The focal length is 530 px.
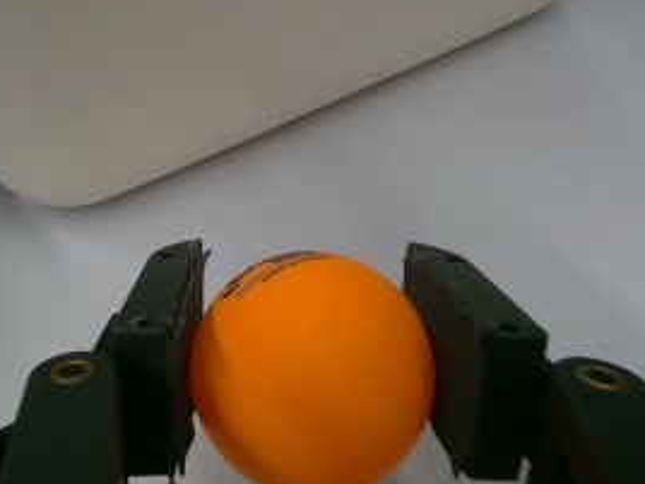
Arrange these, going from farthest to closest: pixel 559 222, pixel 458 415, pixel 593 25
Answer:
pixel 593 25
pixel 559 222
pixel 458 415

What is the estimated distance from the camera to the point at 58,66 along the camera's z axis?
123mm

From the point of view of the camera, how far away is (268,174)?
18.2cm

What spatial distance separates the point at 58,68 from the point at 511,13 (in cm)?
16.6

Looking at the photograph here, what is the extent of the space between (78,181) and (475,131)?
136mm

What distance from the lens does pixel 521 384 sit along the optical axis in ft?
0.24

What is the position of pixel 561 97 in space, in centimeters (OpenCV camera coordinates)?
(8.6, -5.3, 20.3)

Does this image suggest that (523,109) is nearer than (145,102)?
No

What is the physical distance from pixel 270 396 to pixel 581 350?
10.5 cm

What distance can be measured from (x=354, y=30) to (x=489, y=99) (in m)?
0.06

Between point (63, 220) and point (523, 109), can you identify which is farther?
point (523, 109)

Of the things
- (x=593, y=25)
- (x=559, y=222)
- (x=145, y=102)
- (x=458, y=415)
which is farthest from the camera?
(x=593, y=25)

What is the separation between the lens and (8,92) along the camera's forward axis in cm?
12.3

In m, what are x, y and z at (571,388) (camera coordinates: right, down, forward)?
(0.030, 0.018, 0.067)

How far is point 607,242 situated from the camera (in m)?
0.17

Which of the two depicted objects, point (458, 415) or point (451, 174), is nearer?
point (458, 415)

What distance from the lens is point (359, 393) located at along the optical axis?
0.07 metres

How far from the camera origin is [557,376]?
7.0 centimetres

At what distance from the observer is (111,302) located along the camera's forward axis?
0.15 meters

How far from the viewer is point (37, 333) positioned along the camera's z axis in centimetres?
14.6

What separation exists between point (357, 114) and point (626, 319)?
10.8 centimetres

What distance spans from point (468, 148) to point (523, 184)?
22mm

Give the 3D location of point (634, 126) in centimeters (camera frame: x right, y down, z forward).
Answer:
(10.5, -4.0, 19.4)
